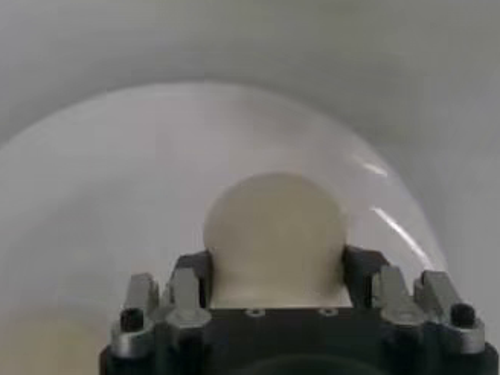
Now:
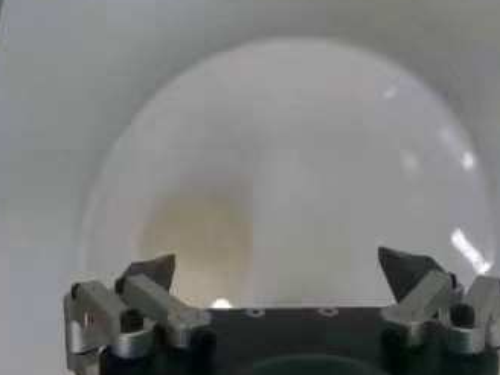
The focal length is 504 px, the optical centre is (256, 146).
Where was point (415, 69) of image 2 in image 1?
[347, 97]
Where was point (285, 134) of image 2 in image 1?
[170, 212]
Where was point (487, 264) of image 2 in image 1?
hidden
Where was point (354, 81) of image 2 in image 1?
[259, 127]
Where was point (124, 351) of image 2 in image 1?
on the gripper
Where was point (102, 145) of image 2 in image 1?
out of view
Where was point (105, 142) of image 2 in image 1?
out of view
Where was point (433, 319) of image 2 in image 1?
on the gripper
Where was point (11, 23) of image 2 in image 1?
out of view
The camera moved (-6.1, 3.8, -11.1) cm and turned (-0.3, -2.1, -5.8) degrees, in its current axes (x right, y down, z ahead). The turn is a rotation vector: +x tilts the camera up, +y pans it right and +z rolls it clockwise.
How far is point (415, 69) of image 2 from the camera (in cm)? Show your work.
Match in image 1: (347, 97)
Lens distortion: small
With the camera's turn undone = (347, 97) rotated by (0.3, 2.1, 5.8) degrees = (371, 104)
Disparity in x = 371 - 415 = -44 px
Pixels from centre = 371 - 256 = 115 px
Depth = (focal length * move right - pixels from centre * move ahead) / disparity = (504 * (-6.1) - 115 * (-11.1)) / (-44) = (-3074.4 - (-1276.5)) / (-44) = -1797.9 / (-44) = 40.9 cm
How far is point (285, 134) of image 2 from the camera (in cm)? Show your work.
Match in image 1: (170, 212)
Lens distortion: small
With the camera's turn undone = (170, 212) rotated by (0.3, 2.1, 5.8) degrees = (183, 201)
Disparity in x = 183 - 285 = -102 px
Pixels from centre = 183 - 256 = -73 px
Depth = (focal length * move right - pixels from centre * move ahead) / disparity = (504 * (-6.1) - (-73) * (-11.1)) / (-102) = (-3074.4 - 810.3) / (-102) = -3884.7 / (-102) = 38.1 cm
